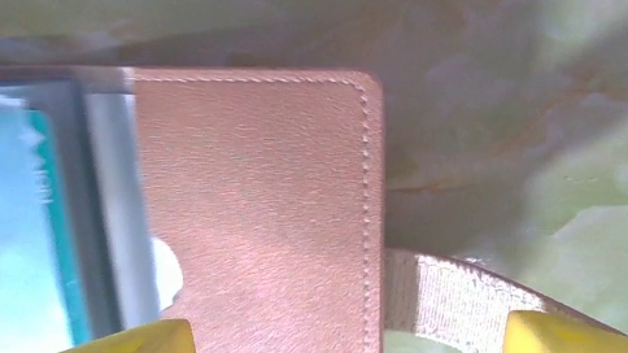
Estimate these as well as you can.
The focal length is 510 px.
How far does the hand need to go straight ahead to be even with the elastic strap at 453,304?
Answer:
33 millimeters
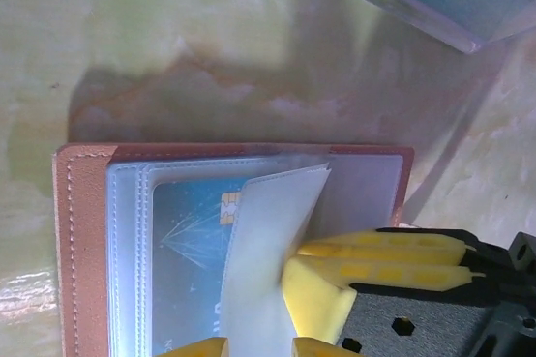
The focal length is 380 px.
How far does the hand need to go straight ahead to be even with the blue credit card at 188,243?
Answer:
35 millimeters
